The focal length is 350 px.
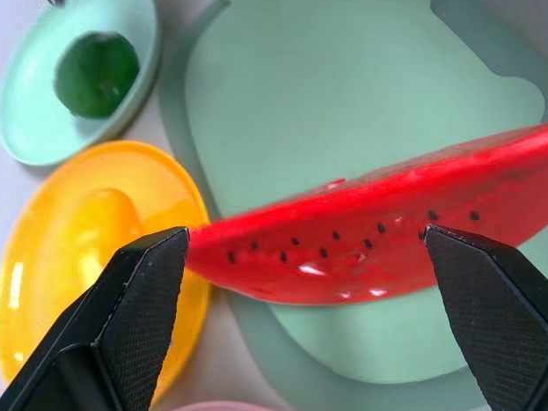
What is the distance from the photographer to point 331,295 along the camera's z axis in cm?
16.2

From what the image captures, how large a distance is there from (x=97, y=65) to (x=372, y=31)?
198 mm

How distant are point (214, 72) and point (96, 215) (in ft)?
0.431

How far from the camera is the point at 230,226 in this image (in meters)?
0.132

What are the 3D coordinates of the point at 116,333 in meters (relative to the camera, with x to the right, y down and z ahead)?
(-0.028, 0.023, 0.062)

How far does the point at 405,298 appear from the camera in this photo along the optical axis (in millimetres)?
164

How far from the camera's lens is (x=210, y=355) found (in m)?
0.200

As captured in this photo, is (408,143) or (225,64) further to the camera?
(225,64)

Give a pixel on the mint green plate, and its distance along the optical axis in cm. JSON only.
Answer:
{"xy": [34, 144], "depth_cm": 30.6}

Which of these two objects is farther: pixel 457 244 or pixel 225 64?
pixel 225 64

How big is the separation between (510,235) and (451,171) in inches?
2.00

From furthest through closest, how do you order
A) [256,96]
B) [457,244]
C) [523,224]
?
[256,96], [523,224], [457,244]

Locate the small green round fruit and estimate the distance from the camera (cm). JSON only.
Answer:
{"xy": [97, 71], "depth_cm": 25.8}

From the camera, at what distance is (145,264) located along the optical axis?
73 mm

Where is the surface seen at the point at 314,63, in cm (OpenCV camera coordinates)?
(2.7, -9.3, 22.8)

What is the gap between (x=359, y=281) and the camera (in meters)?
0.155

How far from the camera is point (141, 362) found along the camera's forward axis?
7.0cm

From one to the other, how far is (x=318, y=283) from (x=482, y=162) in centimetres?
8.3

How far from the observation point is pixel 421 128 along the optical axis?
0.620 feet
